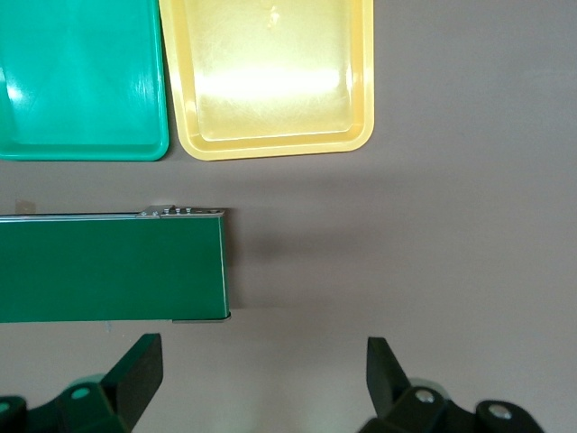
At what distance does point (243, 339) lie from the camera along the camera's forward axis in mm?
582

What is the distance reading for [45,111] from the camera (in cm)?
48.4

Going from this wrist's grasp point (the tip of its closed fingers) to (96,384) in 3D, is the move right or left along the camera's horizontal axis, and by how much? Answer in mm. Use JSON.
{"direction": "left", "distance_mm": 52}

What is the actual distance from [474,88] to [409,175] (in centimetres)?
14.7

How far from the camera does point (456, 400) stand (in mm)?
619

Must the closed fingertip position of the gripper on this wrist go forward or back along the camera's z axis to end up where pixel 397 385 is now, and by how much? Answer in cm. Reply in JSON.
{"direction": "back", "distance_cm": 5.1}

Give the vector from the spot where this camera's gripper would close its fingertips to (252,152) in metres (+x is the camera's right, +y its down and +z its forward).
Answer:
(-0.041, -0.151, 0.317)

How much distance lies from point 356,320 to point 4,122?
0.600 metres

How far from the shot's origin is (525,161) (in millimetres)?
512

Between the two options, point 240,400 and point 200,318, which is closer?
point 200,318

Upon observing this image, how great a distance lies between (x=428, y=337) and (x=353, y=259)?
0.196 metres

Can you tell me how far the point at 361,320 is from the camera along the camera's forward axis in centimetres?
57.5

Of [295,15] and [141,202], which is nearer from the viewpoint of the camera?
[295,15]

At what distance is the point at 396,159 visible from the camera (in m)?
0.508

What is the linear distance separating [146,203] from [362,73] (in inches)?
14.17

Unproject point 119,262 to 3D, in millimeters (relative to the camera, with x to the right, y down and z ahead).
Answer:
(-232, 61, 470)

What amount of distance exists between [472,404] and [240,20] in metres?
0.735

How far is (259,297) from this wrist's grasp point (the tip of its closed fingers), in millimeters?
406

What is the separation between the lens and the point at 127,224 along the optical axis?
45.5cm

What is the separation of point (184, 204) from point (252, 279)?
0.157 meters

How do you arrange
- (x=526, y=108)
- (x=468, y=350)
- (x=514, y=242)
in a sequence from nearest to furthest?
(x=526, y=108), (x=514, y=242), (x=468, y=350)

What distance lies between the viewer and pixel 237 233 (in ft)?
1.752

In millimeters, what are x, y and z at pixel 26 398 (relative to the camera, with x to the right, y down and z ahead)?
(-462, 315, 606)

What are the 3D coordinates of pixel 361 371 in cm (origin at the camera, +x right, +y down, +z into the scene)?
(12.3, 26.5, 60.0)

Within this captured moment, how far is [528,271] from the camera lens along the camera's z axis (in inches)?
21.92

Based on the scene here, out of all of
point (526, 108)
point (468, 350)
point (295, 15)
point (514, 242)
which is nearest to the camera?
point (295, 15)

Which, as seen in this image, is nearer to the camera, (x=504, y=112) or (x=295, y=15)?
(x=295, y=15)
